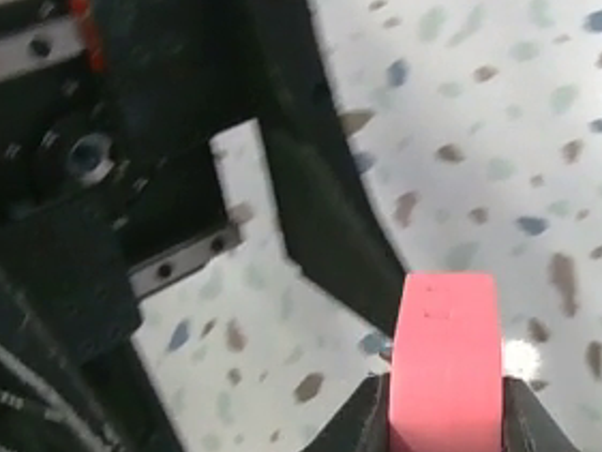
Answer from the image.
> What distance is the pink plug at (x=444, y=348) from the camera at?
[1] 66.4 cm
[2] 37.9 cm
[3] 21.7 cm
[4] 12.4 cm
4
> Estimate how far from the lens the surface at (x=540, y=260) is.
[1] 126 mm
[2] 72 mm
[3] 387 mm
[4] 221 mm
3
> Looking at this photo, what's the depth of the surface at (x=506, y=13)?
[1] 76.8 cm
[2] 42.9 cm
2
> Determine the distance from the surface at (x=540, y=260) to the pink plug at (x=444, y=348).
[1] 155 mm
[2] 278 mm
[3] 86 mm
2
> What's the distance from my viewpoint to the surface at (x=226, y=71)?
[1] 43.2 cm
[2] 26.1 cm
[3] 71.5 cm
2
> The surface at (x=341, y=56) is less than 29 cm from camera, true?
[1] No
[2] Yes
1
